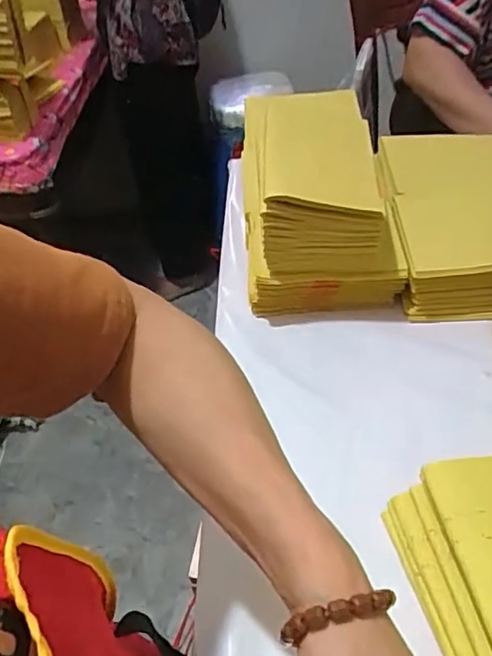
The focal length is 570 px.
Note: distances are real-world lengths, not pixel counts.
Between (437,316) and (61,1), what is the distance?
1466 mm

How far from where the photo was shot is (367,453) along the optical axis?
572 millimetres

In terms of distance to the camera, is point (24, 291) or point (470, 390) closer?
point (24, 291)

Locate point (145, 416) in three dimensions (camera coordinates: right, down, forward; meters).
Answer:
(-0.053, 0.047, 0.298)

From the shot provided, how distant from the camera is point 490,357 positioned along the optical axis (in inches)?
23.55

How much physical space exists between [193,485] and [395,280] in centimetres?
40.7

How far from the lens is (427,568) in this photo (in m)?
0.416

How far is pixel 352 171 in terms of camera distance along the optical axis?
27.97 inches

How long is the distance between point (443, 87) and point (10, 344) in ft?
3.138

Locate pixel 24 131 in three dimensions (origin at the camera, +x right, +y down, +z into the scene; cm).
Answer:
(-46.8, -41.5, 123.0)

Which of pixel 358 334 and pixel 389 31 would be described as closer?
pixel 358 334

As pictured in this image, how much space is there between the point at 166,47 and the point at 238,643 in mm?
1509

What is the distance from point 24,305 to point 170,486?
54.71 inches

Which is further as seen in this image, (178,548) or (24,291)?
(178,548)

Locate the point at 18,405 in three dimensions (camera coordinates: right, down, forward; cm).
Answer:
(-11.5, 4.0, 28.9)

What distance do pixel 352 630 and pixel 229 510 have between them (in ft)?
0.258

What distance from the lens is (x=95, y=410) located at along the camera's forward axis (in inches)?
70.00

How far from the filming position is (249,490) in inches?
10.18

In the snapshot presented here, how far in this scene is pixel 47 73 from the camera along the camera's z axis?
1.412m

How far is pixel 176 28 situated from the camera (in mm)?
1522

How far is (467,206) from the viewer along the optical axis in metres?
0.731

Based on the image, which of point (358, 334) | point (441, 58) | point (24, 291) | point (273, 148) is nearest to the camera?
point (24, 291)

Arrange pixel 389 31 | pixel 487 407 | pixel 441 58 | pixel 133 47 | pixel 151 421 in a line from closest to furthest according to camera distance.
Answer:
pixel 151 421, pixel 487 407, pixel 441 58, pixel 389 31, pixel 133 47
